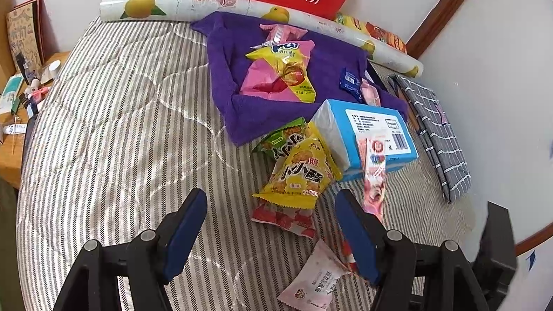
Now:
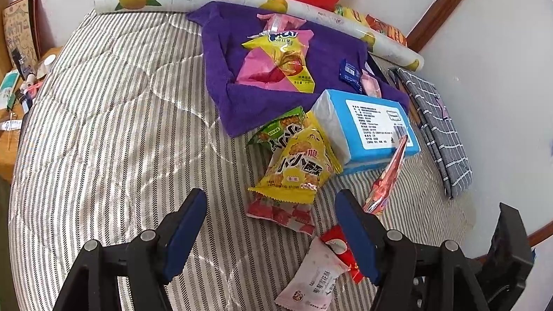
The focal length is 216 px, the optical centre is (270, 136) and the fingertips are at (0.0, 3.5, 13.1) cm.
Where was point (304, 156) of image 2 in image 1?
[306, 165]
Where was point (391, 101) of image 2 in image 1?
[390, 109]
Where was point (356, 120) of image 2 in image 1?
[355, 129]
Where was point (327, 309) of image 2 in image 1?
[327, 308]
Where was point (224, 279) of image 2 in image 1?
[229, 280]
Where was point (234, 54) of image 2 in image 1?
[238, 64]
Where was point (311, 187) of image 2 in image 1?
[312, 194]
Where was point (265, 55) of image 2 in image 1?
[268, 66]
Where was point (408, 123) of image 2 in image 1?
[406, 130]
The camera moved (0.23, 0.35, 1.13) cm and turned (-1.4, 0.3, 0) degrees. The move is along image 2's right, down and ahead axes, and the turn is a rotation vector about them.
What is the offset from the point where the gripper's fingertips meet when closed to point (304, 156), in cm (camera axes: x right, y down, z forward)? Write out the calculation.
Same point in image 1: (306, 165)
Lens distortion: small
Corrected for the turn = (306, 165) rotated by (1.4, -0.3, 0) degrees = (305, 160)
Shift in y = 160 - 156 = 4 px, too small to triangulate
Estimated depth ≈ 16.6 cm
Right of the camera = (x - centre x) × depth / focal length = (304 - 270) × 16.6 / 216 = 2.6 cm
Down from the camera = (y - centre y) × depth / focal length = (156 - 136) × 16.6 / 216 = 1.5 cm
Offset = (right, down, depth) - fingertips = (2.6, 1.5, 16.6) - (0.0, 3.5, 13.1) = (2.6, -2.0, 3.5) cm
Between the fingers? no
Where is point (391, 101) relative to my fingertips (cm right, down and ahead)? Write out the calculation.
Same point in image 1: (390, 109)
Lens distortion: too large to triangulate
Estimated depth ≈ 28.7 cm
Right of the camera ≈ 18.3 cm
Down from the camera ≈ -5.2 cm
Offset = (right, down, depth) - fingertips = (18.3, -5.2, 28.7) - (0.0, 3.5, 13.1) = (18.3, -8.7, 15.6) cm
Between the fingers? no
